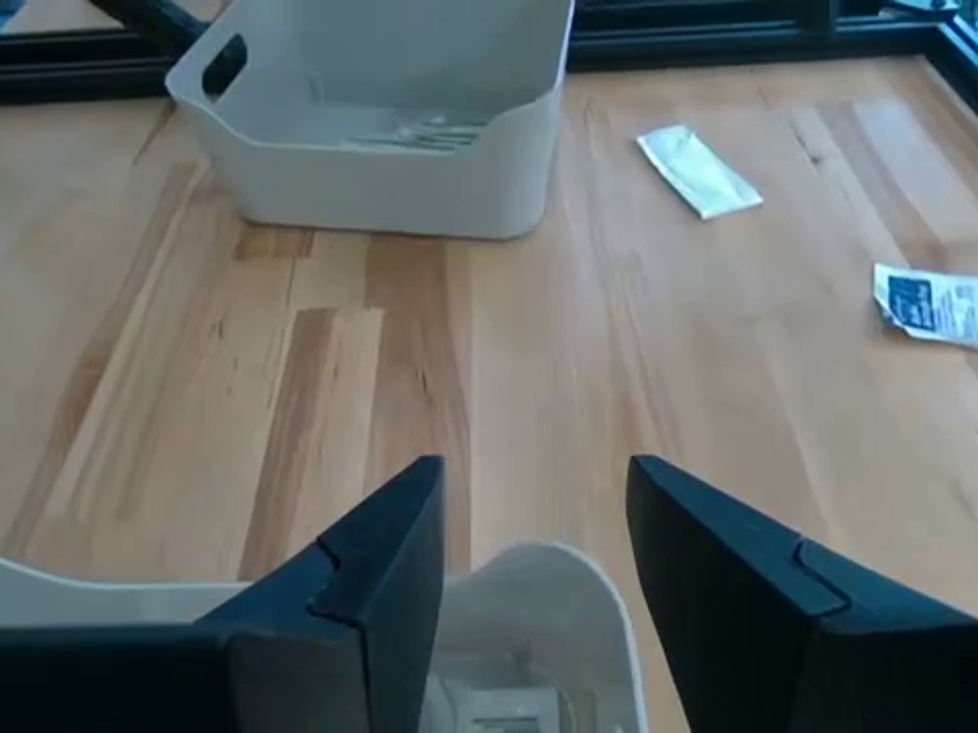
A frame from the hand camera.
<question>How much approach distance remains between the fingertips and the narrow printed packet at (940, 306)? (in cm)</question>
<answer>21.0 centimeters</answer>
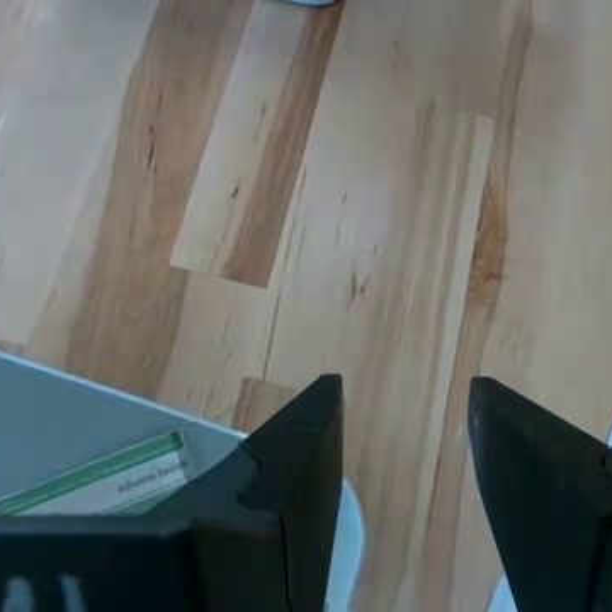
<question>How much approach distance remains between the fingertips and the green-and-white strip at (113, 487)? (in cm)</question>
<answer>7.8 centimeters</answer>
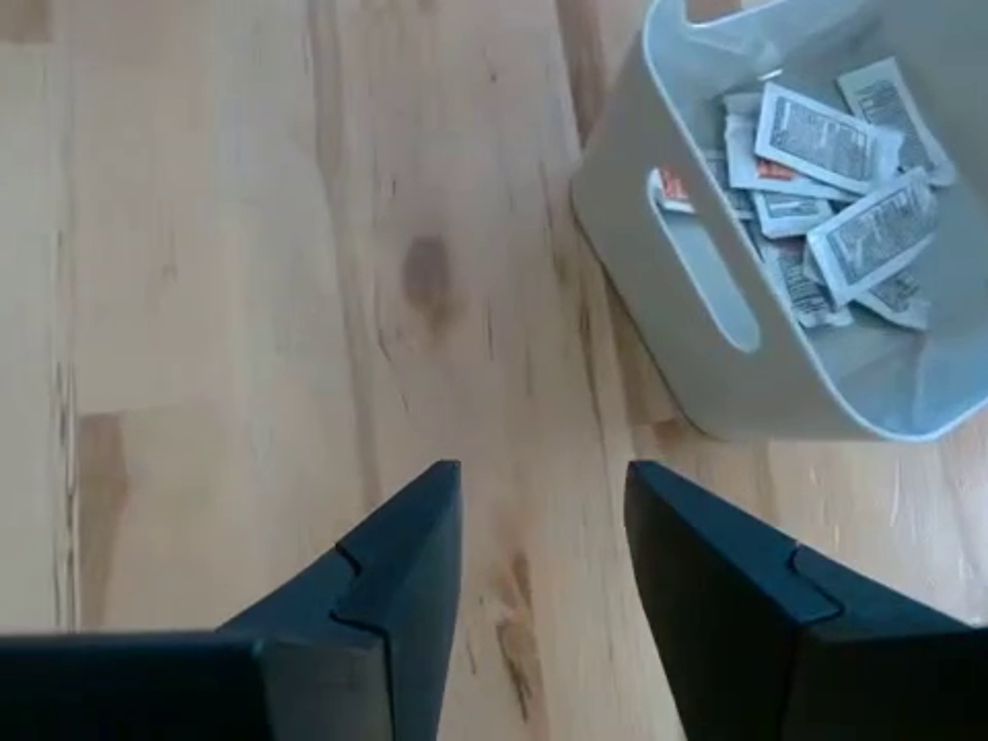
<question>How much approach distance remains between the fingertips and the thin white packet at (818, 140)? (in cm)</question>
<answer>18.3 centimeters</answer>
